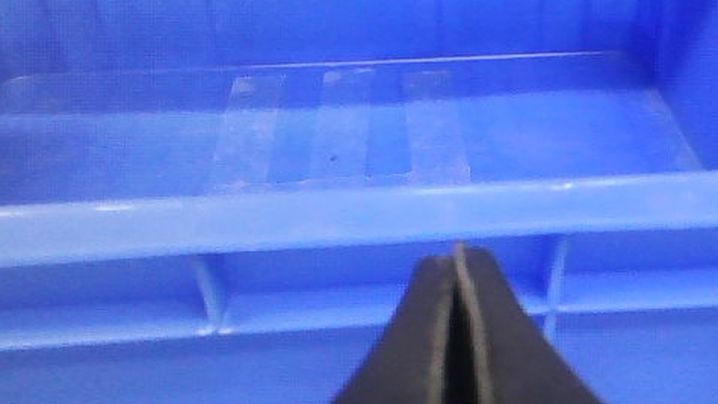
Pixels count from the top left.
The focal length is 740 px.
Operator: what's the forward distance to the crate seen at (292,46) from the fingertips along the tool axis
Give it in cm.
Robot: 33.9
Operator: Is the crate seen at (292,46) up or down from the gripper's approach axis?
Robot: down
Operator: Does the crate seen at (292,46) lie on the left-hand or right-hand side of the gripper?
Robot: left
